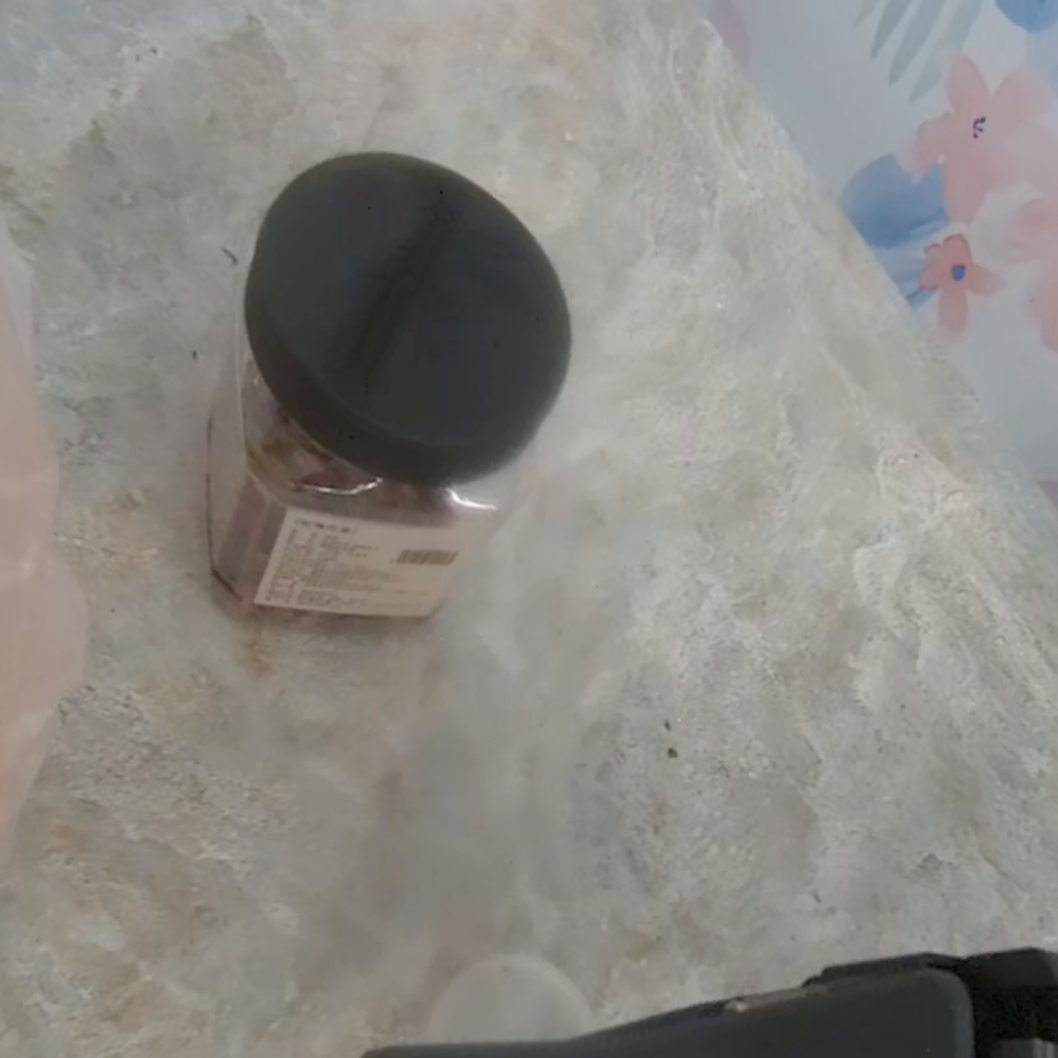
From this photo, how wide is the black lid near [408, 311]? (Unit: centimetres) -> 8.2
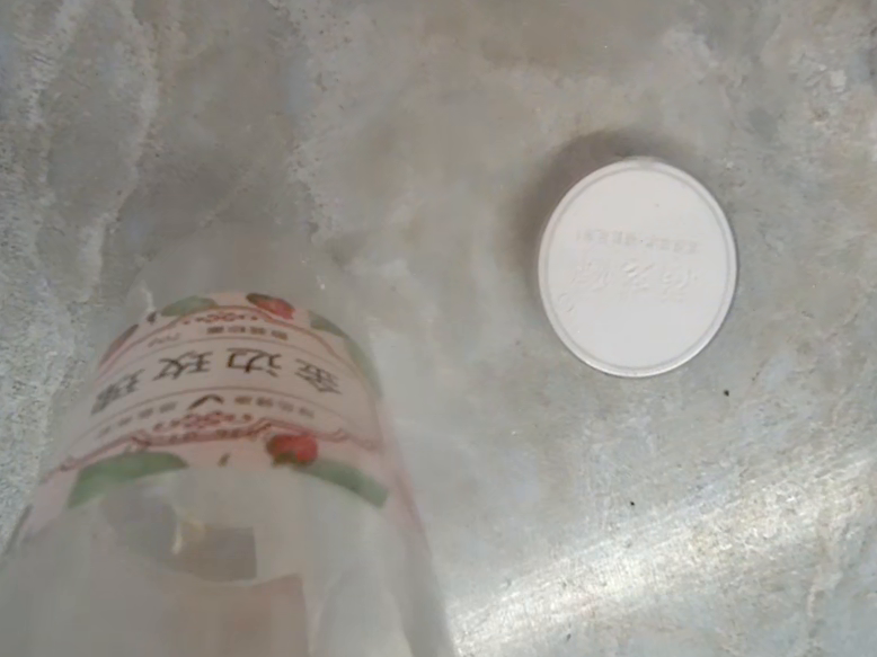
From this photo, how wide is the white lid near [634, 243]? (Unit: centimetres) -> 6.2
